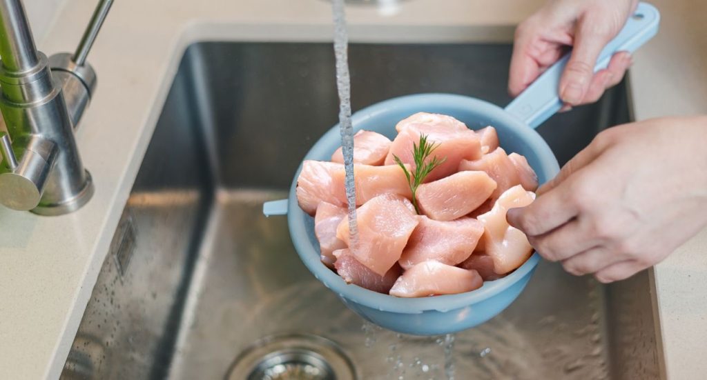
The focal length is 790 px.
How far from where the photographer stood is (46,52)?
1.04 m

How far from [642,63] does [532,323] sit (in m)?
0.37

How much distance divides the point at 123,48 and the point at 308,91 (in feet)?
0.88

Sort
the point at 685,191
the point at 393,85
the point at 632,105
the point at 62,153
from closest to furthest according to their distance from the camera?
the point at 685,191
the point at 62,153
the point at 632,105
the point at 393,85

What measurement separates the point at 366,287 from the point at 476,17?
494 millimetres

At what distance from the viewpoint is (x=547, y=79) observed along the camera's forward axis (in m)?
0.96

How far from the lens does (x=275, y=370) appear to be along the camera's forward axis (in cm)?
105

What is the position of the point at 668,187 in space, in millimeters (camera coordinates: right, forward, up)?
(261, 654, 2)

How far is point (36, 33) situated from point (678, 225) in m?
0.83

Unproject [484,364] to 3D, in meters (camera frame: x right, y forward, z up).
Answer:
(0.17, 1.01, -0.22)

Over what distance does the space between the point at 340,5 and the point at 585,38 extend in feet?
1.38

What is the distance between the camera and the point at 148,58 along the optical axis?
3.50 ft

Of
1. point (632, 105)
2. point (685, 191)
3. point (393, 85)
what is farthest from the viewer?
point (393, 85)

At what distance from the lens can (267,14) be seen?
1.12m

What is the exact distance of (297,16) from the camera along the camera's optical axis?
112 centimetres

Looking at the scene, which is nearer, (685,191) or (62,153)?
(685,191)

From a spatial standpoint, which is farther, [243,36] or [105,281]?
[243,36]

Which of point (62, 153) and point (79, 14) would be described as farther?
point (79, 14)

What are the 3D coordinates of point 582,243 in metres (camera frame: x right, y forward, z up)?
(0.20, 0.68, -0.05)

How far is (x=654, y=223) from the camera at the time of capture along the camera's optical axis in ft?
2.18

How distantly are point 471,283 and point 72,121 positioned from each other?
0.45m

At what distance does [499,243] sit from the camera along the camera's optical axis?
30.0 inches

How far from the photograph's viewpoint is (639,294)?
33.7 inches
